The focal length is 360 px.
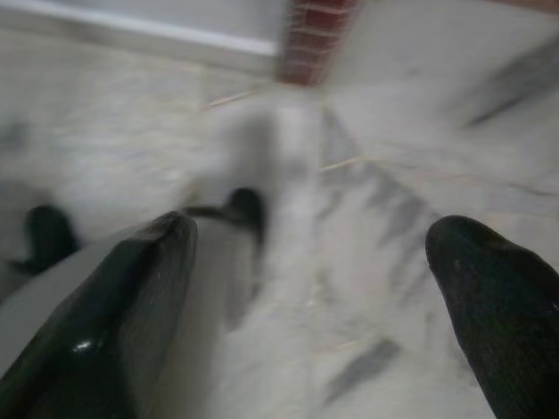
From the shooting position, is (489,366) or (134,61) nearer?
(489,366)

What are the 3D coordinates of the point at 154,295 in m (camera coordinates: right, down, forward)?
(-0.025, 0.017, 0.072)

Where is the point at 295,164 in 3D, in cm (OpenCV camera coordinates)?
(2.8, -7.9, 63.6)

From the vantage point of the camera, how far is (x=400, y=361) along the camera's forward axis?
0.659 metres

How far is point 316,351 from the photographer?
649mm

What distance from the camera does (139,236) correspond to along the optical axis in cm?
7.9

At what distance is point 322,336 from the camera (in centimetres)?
64.9

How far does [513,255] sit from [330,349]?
62.7 centimetres

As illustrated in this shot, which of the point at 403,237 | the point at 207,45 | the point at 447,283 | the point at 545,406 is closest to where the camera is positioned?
the point at 545,406

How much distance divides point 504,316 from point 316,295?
23.28 inches

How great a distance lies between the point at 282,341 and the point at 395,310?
0.694 ft

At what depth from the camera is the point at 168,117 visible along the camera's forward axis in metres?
0.623

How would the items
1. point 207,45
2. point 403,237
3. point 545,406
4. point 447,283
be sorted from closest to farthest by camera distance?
point 545,406
point 447,283
point 207,45
point 403,237

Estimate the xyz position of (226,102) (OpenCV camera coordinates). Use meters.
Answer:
(-0.091, -0.184, 0.627)

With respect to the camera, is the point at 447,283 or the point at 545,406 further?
the point at 447,283

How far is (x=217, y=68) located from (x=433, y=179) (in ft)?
1.420

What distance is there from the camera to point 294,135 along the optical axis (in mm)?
634

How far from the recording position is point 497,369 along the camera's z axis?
0.239 ft

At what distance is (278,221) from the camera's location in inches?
25.13

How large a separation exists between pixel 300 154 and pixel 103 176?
34.2cm

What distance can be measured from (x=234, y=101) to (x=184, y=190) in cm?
17.8

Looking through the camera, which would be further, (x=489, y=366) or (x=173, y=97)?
(x=173, y=97)

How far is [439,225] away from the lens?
0.096 metres
